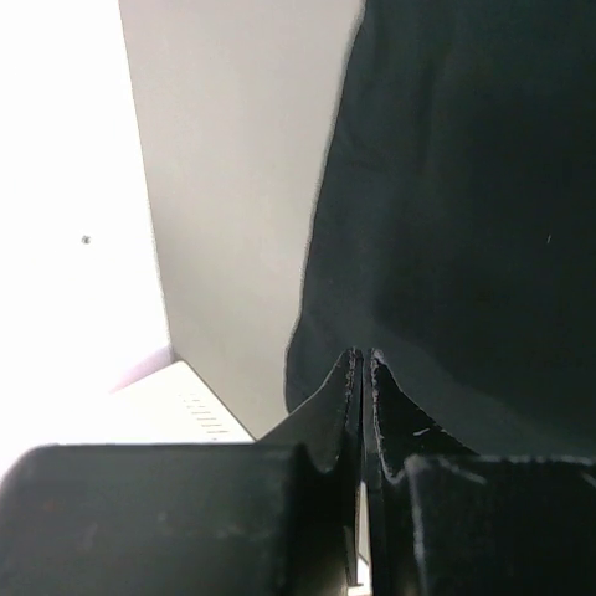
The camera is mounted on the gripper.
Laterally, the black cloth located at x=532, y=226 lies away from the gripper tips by 3.7 centimetres to the right.
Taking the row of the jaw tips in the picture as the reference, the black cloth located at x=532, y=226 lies above it.
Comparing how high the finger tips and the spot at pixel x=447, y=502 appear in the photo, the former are higher.
